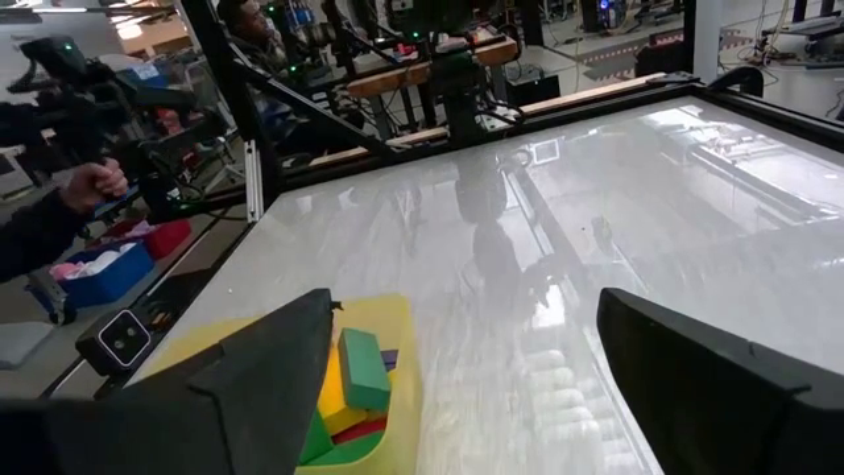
| end effector tip to the yellow tray at [376, 316] distance | 202 mm. |
| claw alignment to the long green block at [318, 447] | 67 mm to the left, 134 mm down. |
| fingertips to the long green block at [318, 447] along approach axis | 85 mm. |
